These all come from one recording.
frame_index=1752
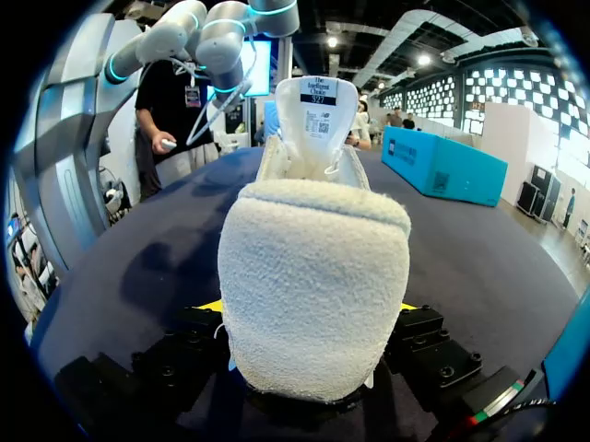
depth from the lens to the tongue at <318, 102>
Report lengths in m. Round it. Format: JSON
{"result_m": 0.15}
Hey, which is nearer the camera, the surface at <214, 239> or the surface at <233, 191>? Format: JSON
{"result": "surface at <214, 239>"}
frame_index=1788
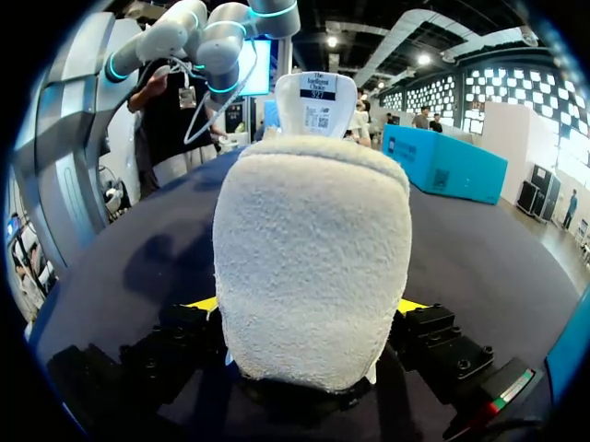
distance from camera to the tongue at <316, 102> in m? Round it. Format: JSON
{"result_m": 0.15}
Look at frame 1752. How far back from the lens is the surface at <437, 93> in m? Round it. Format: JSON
{"result_m": 4.44}
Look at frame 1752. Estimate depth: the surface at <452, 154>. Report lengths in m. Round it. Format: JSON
{"result_m": 0.32}
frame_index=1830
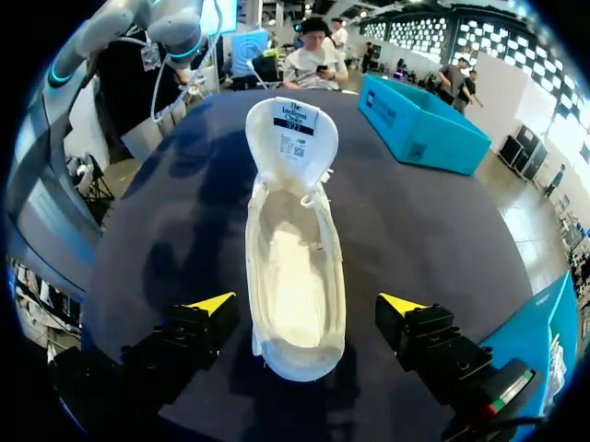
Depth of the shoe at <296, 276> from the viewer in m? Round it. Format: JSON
{"result_m": 0.21}
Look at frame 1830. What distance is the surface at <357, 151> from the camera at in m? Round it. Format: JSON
{"result_m": 0.41}
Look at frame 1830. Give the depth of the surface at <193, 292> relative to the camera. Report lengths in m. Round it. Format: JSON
{"result_m": 0.20}
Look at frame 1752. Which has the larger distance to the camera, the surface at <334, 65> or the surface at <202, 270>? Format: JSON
{"result": "surface at <334, 65>"}
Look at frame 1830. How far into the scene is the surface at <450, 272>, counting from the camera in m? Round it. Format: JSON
{"result_m": 0.24}
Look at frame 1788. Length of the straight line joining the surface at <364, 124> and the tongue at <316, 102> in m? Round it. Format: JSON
{"result_m": 1.62}
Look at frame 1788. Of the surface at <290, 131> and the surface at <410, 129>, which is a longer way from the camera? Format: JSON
{"result": "surface at <410, 129>"}
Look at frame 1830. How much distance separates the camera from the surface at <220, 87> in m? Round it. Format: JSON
{"result_m": 2.97}
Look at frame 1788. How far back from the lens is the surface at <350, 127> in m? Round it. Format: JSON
{"result_m": 1.43}
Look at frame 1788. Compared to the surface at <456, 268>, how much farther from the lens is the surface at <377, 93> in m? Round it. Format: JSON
{"result_m": 5.78}
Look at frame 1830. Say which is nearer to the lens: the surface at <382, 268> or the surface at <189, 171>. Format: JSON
{"result": "surface at <382, 268>"}
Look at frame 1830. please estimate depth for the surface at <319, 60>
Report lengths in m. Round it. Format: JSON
{"result_m": 1.06}
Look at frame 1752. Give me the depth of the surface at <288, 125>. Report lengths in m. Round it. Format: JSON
{"result_m": 0.15}
